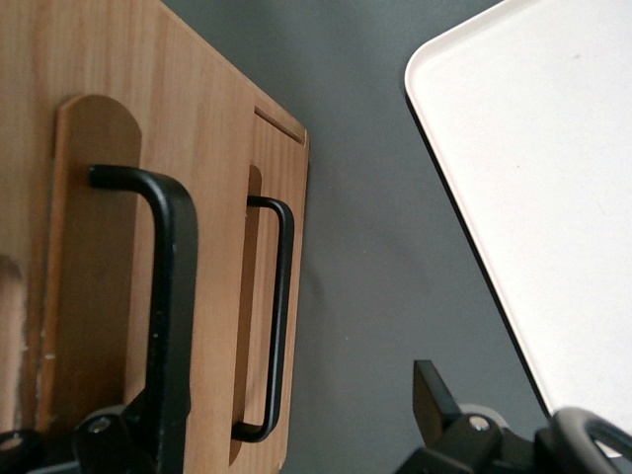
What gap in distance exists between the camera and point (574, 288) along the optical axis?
32.2cm

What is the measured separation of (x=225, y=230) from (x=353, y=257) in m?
0.176

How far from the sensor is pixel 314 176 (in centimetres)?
38.8

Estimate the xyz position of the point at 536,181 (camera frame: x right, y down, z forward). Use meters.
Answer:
(0.188, -0.049, 0.329)

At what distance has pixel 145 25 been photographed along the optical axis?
158 millimetres

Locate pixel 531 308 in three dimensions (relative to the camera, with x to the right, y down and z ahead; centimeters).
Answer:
(18.5, 6.2, 33.1)

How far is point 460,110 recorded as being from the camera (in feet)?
1.133

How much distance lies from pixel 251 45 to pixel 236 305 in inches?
11.70

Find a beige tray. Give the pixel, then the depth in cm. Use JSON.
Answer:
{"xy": [533, 197], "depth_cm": 33.0}

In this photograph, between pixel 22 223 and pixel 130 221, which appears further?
pixel 130 221

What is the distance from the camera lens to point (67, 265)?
0.123 metres

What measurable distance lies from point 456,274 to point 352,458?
214 mm

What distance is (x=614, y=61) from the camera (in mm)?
313

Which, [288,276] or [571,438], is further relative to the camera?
[288,276]

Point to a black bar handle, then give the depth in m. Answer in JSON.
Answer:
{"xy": [172, 295], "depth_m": 0.113}

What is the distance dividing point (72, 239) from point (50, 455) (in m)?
0.064

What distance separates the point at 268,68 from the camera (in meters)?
0.400

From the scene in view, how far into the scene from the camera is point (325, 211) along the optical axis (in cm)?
38.5

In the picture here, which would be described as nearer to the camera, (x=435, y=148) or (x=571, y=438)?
(x=571, y=438)
